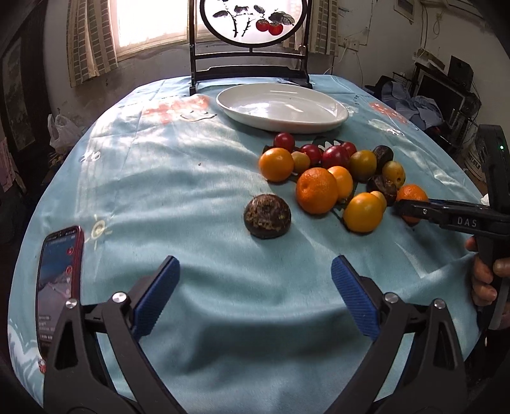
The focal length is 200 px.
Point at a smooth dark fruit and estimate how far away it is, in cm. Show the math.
Position in the image: (268, 213)
Edge pixels: (243, 216), (290, 216)
Apparent size = 290 − 243 = 47 px
True size ≈ 4.2 cm
Distance from the camera = focal length × true size ÷ apparent size = 200 × 4.2 ÷ 47 = 17.9 cm
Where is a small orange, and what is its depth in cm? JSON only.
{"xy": [316, 187], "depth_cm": 17.3}
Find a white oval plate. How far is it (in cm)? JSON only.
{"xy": [270, 107], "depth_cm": 37.1}
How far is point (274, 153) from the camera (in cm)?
20.8
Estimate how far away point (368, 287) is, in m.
0.074
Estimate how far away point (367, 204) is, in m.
0.162
